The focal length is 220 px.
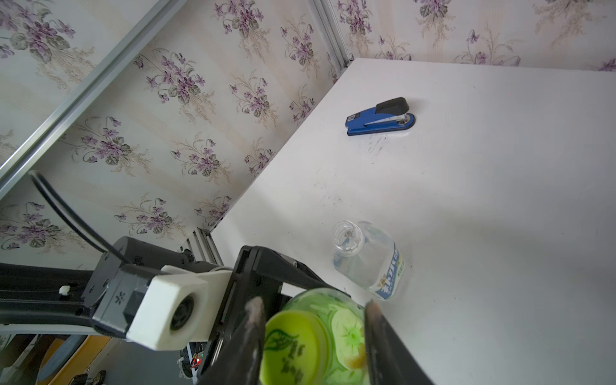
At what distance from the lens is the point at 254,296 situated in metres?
0.182

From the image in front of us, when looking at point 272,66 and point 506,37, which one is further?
point 272,66

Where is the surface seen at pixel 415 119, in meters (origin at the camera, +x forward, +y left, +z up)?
(0.477, -0.233, 0.148)

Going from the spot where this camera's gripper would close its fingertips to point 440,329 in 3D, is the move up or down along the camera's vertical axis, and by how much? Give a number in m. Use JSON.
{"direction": "down", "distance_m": 0.123}

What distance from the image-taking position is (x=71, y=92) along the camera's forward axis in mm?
415

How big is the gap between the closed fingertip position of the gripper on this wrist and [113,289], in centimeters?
11.3

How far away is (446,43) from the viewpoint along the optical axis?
19.68 inches

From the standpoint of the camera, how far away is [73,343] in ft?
2.017

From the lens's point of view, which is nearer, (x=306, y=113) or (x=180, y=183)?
(x=180, y=183)

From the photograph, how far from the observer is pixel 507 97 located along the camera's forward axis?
0.397 m

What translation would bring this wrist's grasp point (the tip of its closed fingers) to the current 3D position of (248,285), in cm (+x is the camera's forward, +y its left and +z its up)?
(8.5, 5.2, -2.2)

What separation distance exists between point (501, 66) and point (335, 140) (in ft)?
1.199

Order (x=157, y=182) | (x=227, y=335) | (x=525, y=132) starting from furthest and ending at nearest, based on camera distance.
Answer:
(x=157, y=182)
(x=525, y=132)
(x=227, y=335)

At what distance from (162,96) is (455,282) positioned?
2.284 feet

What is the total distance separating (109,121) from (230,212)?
341 millimetres

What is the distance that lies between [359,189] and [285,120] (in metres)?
0.409

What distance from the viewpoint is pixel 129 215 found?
58.4 centimetres

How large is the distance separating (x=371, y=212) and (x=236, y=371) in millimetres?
387

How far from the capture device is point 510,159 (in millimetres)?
347

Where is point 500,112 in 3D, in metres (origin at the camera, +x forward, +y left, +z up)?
(0.392, -0.344, 0.134)

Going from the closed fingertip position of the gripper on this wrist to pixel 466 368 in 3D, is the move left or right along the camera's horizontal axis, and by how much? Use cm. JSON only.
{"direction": "right", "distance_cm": 18.9}

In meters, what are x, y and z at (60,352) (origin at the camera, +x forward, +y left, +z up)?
(0.621, 0.721, -0.431)

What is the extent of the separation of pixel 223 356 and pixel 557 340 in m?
0.364

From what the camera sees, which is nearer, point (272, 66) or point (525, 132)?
point (525, 132)

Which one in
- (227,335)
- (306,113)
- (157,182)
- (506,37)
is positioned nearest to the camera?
(227,335)

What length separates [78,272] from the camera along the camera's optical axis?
8.94 inches

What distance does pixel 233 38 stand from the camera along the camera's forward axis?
56.8 centimetres
